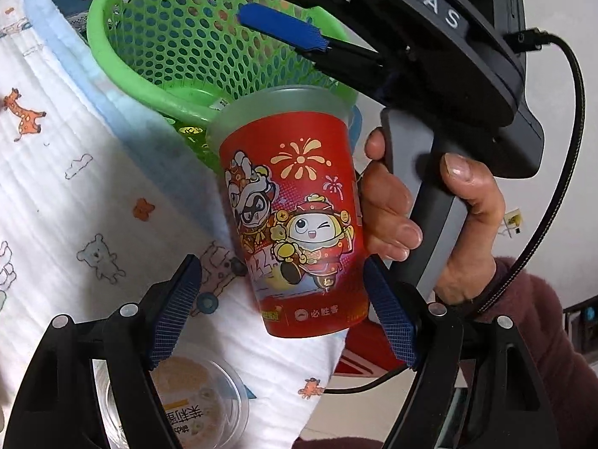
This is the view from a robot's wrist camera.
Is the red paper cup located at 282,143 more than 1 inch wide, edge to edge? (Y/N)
Y
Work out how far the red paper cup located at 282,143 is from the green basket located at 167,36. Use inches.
12.0 inches
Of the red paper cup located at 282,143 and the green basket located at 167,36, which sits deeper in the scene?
the green basket
